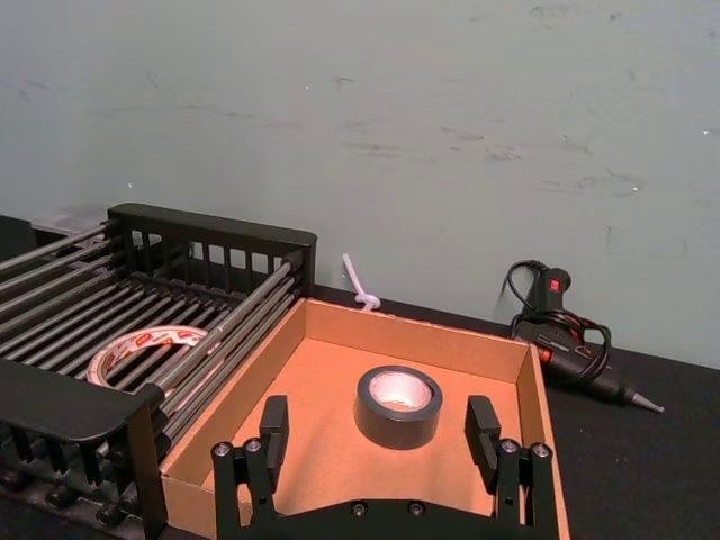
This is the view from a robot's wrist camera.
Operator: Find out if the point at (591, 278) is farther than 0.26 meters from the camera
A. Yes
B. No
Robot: A
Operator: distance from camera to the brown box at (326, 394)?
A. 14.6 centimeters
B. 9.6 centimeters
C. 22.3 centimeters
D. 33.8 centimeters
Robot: D
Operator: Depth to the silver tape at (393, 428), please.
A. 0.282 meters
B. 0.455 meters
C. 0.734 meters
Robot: A
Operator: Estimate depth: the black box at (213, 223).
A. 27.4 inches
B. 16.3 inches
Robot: B
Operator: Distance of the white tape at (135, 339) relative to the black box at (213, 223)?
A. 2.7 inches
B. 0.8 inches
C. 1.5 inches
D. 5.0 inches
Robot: D
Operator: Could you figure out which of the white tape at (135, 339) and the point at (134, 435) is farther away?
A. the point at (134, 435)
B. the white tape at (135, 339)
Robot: B
